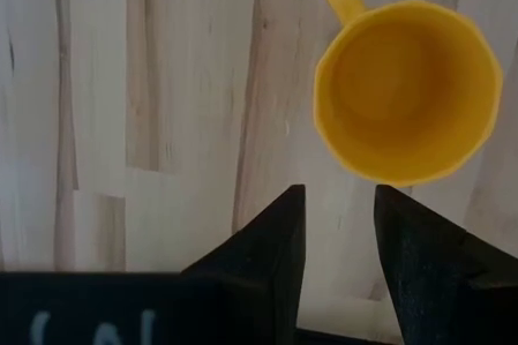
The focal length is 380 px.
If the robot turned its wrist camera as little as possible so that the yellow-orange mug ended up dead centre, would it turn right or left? right
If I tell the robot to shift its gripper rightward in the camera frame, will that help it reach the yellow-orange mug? yes
